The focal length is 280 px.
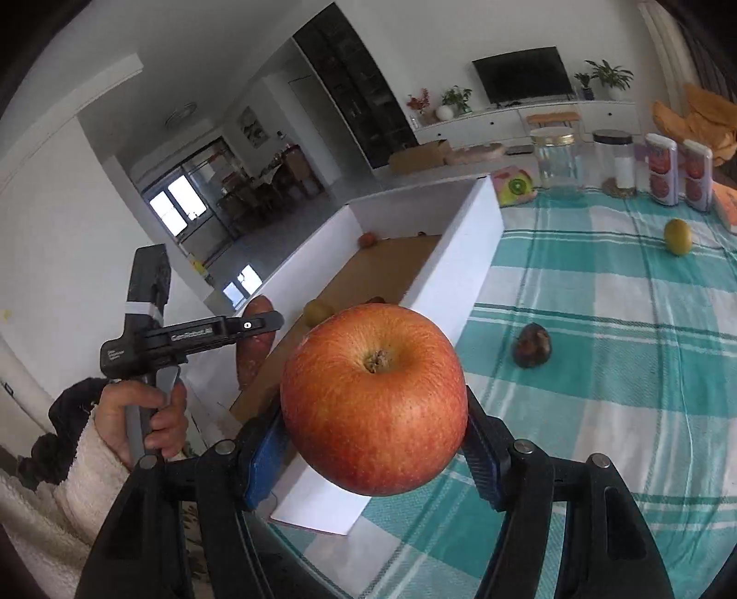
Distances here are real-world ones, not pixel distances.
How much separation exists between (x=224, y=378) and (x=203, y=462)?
394 mm

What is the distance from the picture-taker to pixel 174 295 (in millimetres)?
1638

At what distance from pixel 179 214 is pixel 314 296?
192.97 inches

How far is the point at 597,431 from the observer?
0.167 metres

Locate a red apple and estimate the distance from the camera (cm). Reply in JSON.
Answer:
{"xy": [373, 401], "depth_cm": 7.0}

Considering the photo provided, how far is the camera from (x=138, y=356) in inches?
6.27

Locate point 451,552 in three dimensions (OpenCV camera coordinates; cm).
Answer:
(6.1, 18.4, 15.9)

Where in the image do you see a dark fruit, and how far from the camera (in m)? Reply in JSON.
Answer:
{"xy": [532, 351], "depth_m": 0.233}

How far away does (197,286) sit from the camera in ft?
9.153

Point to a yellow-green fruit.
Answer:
(677, 236)

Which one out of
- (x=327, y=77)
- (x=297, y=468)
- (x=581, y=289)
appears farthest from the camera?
(x=327, y=77)

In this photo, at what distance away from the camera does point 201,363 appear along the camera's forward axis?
0.381 meters

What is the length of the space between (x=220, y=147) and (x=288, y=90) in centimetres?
181.7

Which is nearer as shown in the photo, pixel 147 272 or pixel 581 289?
pixel 147 272

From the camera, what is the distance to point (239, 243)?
4.376m

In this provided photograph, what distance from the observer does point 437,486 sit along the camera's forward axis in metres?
0.209

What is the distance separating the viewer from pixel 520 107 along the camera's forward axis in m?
1.763

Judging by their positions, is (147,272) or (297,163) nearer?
(147,272)

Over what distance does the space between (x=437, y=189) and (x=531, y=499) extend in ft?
1.484

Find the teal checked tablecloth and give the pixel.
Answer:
(622, 369)

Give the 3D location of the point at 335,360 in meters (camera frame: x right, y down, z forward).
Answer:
(-0.011, 0.012, 0.080)
